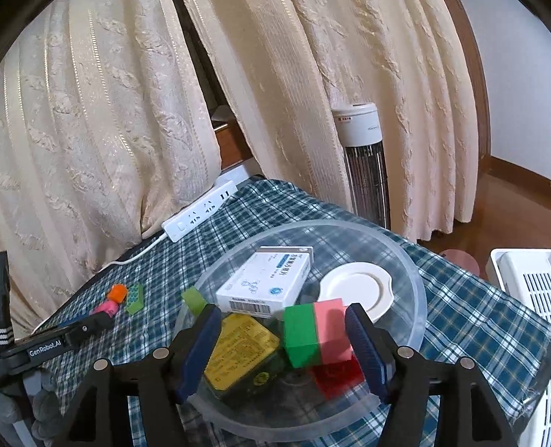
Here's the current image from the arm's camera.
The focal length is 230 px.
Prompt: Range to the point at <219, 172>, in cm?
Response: Its depth is about 47.5 cm.

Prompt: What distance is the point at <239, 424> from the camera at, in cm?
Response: Depth: 9.7 cm.

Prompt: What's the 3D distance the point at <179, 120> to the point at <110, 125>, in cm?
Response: Around 19.1 cm.

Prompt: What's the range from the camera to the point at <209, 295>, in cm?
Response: That's 23.8 cm.

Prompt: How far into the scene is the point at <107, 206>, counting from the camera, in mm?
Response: 390 mm or so.

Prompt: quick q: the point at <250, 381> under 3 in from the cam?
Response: no

